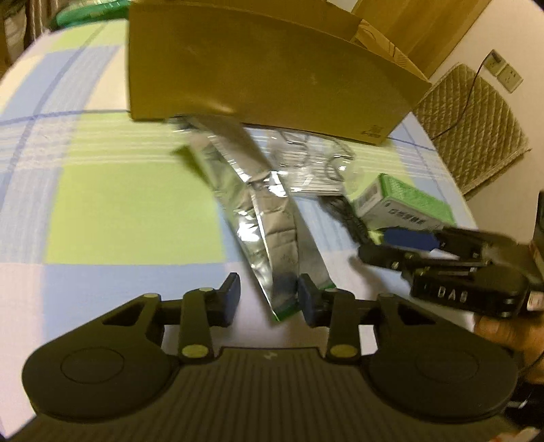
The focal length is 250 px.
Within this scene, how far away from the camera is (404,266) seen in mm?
179

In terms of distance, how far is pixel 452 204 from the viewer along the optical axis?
36.0 centimetres

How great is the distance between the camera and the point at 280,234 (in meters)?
0.148

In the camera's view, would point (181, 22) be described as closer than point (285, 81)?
Yes

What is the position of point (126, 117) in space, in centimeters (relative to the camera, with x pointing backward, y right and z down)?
(-21.9, -15.0, -10.4)

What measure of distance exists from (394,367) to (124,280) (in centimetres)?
17.4

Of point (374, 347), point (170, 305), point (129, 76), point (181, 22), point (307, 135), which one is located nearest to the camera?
point (170, 305)

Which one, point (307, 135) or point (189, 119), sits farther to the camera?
point (307, 135)

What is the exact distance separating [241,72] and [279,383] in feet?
0.720

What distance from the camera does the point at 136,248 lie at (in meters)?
0.171

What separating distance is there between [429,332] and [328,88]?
23.5 centimetres

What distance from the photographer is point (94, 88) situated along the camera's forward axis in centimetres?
22.1

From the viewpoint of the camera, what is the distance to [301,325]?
7.38 inches

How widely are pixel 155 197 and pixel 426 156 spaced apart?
1.467 ft

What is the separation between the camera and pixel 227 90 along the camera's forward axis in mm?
209

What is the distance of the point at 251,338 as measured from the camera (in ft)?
0.561

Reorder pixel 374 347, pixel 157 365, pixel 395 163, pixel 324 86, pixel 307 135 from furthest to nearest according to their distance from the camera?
pixel 395 163 > pixel 307 135 > pixel 324 86 > pixel 374 347 > pixel 157 365

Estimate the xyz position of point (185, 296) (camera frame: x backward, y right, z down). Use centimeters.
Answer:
(-9.2, -3.3, 3.1)

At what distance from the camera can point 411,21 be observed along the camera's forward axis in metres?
0.549

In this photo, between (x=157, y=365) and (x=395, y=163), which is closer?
(x=157, y=365)

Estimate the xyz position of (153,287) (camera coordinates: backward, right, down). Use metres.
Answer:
(-0.163, -0.084, 0.049)

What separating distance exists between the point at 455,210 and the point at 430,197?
18.8cm

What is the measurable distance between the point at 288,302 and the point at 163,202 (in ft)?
0.418
